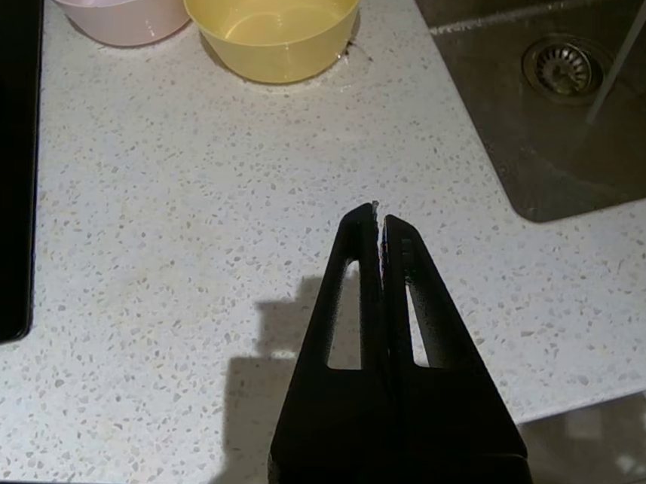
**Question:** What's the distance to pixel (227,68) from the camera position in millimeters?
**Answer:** The picture puts pixel (227,68) at a depth of 363 mm.

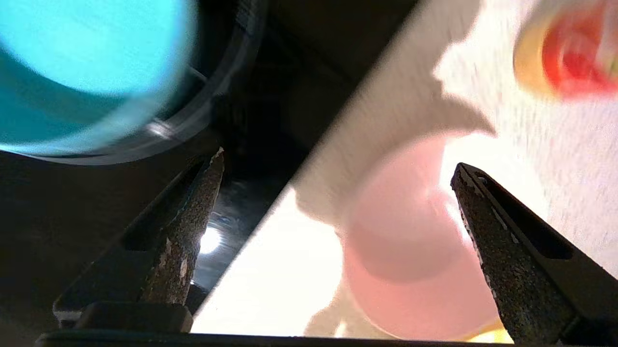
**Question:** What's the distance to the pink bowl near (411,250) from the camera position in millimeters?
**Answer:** The picture puts the pink bowl near (411,250) at a depth of 222 mm.

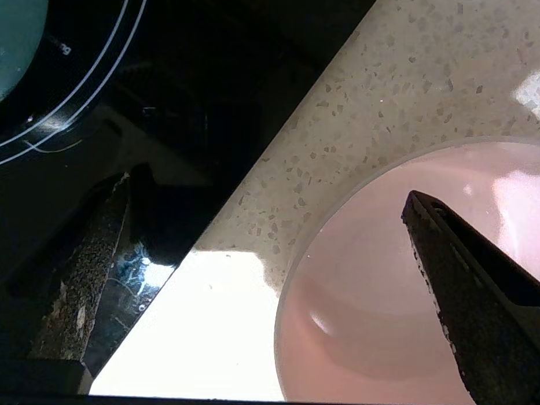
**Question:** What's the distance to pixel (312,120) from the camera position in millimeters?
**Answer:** The picture puts pixel (312,120) at a depth of 151 mm.

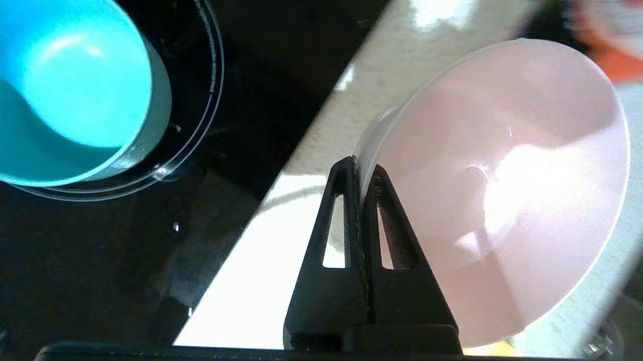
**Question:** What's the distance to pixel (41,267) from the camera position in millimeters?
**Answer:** The picture puts pixel (41,267) at a depth of 224 mm.

